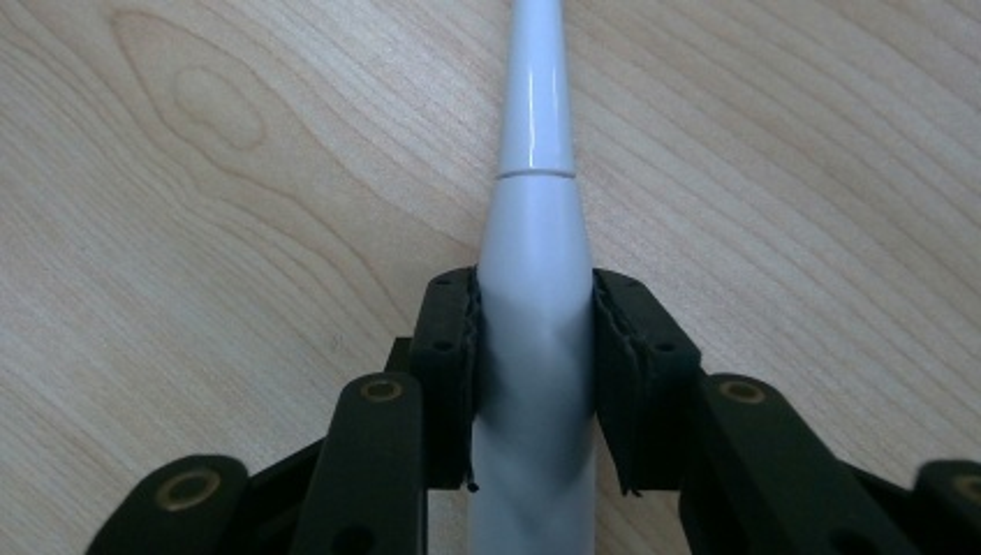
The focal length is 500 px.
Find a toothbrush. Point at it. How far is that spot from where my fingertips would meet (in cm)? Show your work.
Where the fingertips would meet: at (529, 306), depth ≈ 11.2 cm
Toothbrush: at (533, 257), depth ≈ 8.4 cm
Forward = object depth − fingertip depth = 8.4 − 11.2 = -2.8 cm
Right of the fingertips ≈ -0.2 cm
Down from the fingertips ≈ -1.0 cm
Total distance = √(forward² + right² + down²) = √((-2.8)² + (-0.2)² + (-1.0)²) = 3.0 cm
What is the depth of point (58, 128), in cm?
11.4
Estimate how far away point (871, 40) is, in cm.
11.0
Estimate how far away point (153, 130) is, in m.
0.11
